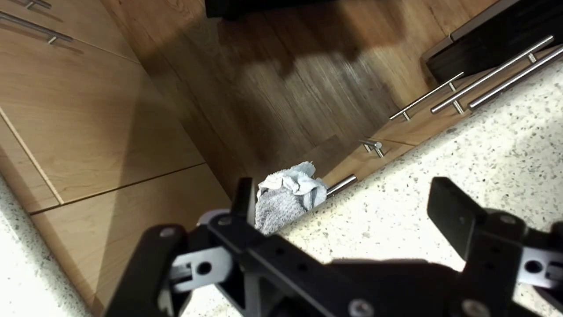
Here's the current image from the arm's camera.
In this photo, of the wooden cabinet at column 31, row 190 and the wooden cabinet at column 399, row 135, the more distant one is the wooden cabinet at column 399, row 135.
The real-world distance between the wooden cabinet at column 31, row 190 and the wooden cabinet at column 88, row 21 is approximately 68.4 cm.
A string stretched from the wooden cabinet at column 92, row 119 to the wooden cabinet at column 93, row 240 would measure 29.2 cm.
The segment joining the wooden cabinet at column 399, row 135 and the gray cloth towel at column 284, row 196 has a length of 35.5 cm.
